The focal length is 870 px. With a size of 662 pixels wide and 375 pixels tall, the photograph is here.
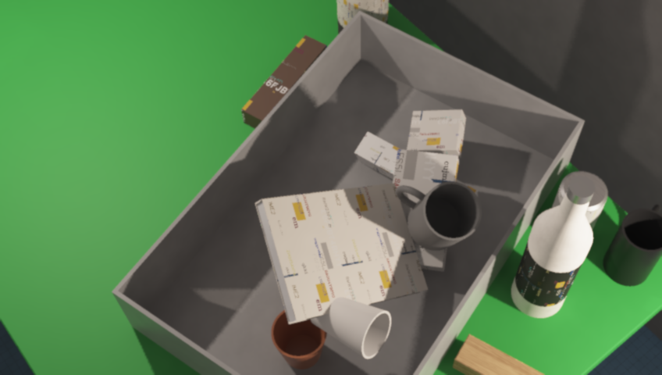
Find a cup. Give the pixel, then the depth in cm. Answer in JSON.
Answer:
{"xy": [355, 324], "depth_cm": 109.6}

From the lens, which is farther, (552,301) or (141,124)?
(141,124)

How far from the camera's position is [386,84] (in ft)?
4.840

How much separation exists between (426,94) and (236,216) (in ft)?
1.264

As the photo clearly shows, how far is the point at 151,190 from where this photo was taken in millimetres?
1382

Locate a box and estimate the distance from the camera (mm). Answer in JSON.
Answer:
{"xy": [437, 131], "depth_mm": 1333}

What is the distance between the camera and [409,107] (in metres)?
1.449

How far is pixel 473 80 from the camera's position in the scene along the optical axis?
135.9 cm

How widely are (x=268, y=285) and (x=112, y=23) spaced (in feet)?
1.996

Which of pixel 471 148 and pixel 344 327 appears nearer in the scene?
pixel 344 327

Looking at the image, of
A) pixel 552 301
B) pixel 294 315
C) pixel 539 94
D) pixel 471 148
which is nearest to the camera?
pixel 294 315

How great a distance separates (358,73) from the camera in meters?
1.490

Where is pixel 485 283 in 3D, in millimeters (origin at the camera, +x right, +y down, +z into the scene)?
(218, 135, 1220)

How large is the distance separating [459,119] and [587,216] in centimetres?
24.5

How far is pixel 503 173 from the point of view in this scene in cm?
137.6

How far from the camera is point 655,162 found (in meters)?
1.772

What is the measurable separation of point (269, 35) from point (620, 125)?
766 mm

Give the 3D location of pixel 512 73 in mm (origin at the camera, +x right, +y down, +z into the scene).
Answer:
(422, -264, 2015)

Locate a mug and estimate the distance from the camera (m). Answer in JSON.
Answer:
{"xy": [628, 256], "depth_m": 1.207}

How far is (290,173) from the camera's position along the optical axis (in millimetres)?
1388
